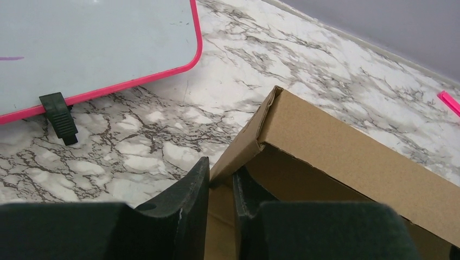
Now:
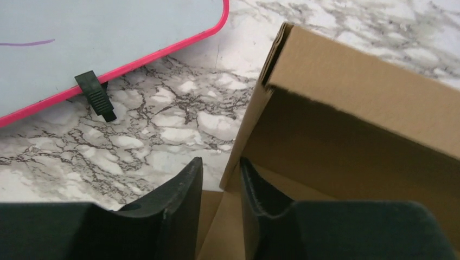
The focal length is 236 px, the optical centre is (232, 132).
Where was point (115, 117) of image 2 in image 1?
[76, 141]
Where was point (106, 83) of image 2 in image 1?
[72, 106]
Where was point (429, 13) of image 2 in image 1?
[360, 76]
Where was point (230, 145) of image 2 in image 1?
hidden
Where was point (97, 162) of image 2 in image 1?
[49, 188]
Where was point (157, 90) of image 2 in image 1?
[123, 117]
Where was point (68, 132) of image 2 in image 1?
[17, 154]
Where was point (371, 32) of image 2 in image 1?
[318, 85]
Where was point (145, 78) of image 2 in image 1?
[112, 104]
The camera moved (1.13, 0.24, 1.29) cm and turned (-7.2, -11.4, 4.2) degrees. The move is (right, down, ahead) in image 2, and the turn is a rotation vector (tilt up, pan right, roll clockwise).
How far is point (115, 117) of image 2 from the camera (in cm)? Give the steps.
In image 1: (76, 141)
Lens distortion: small
With the camera's turn undone = (76, 141) rotated by (7.2, 11.4, -4.2) degrees = (136, 120)
Parallax in x = 136 - 115 = 21 px
Pixels from centre = 136 - 232 = -96 px
Depth = (focal length * move right - pixels from centre * move ahead) / parallax = (236 * 1.13 - (-96) * 1.29) / 21 = (266.68 - (-123.84)) / 21 = 390.52 / 21 = 18.6 cm
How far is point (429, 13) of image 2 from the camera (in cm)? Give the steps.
In image 1: (360, 76)
Lens distortion: small
With the camera's turn undone = (360, 76) rotated by (7.2, 11.4, -4.2) degrees = (430, 19)
Parallax in y = 19 - 13 = 6 px, too small to triangulate
Depth by eye ≈ 31.8 cm
